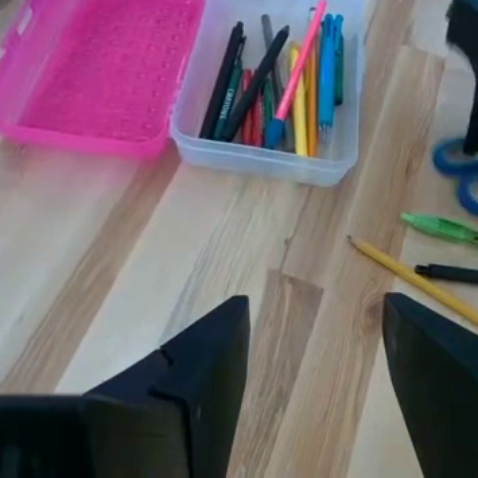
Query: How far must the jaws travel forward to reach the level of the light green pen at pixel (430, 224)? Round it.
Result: 21 centimeters
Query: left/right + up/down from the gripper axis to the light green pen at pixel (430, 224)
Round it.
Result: right by 10 centimeters, then down by 4 centimeters
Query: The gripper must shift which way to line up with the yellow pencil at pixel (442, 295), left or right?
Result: right
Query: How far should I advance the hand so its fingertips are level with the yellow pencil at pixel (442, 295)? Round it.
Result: 17 centimeters
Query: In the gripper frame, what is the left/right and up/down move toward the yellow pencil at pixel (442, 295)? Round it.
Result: right by 10 centimeters, then down by 8 centimeters
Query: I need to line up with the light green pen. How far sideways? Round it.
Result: right by 10 centimeters
